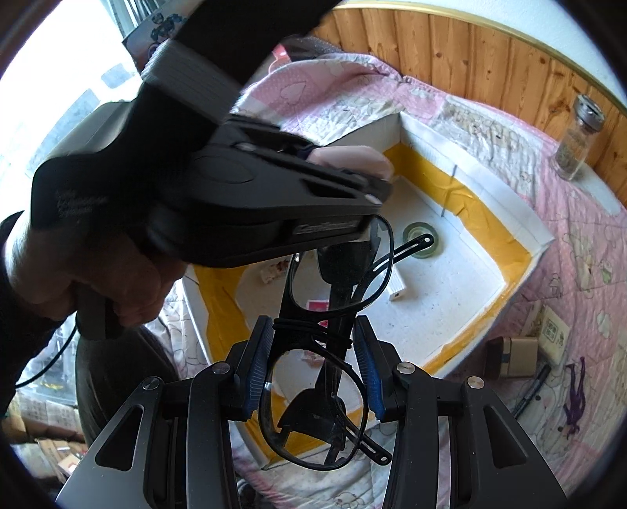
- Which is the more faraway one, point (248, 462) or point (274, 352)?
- Of point (248, 462) and point (274, 352), the camera is farther from point (248, 462).
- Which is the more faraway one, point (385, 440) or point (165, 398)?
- Of point (385, 440) and point (165, 398), the camera is farther from point (385, 440).
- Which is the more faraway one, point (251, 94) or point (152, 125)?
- Of point (251, 94) and point (152, 125), the camera is farther from point (251, 94).
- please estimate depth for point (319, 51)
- In this image, the depth of point (319, 51) is roughly 523mm.
